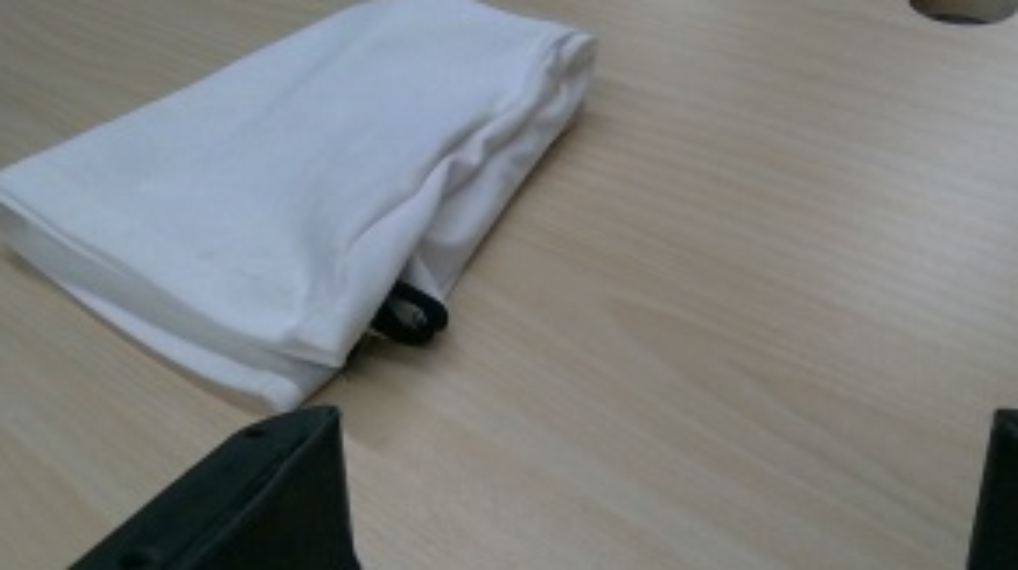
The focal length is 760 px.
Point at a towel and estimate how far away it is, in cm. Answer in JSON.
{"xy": [295, 173], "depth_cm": 27.6}
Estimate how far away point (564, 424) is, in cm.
22.2
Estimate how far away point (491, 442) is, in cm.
22.0
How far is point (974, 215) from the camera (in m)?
0.266
